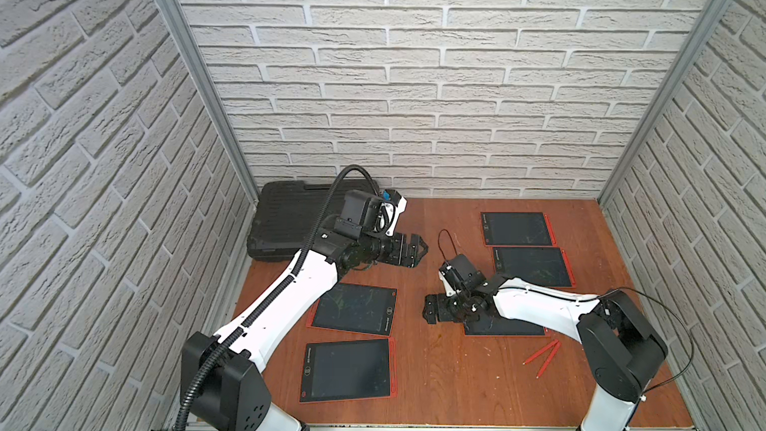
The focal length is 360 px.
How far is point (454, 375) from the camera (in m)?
0.868
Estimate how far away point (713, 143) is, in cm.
81.4
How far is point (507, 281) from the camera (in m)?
0.672
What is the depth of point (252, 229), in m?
1.060
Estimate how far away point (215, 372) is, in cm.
47.4
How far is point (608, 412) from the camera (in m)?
0.574
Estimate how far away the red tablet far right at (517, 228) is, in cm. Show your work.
Real size ≈ 22.4 cm
Endpoints: (482, 228), (552, 228)
Size in the image = 552 − 482 = 70 px
Depth = focal length × real size / size in the image = 360 × 22.4 / 70 = 115.2 cm
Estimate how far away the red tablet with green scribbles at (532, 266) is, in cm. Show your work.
Real size ≈ 22.7 cm
Endpoints: (494, 266), (571, 266)
Size in the image = 571 − 494 = 77 px
Depth = focal length × real size / size in the image = 360 × 22.7 / 77 = 106.1 cm
